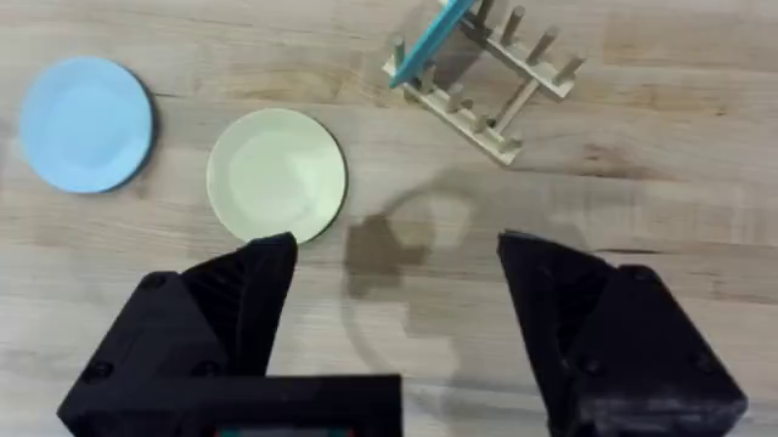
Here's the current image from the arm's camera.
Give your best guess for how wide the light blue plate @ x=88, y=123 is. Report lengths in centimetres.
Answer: About 11.6 cm
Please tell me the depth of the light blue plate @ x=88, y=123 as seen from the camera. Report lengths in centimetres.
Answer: About 37.8 cm
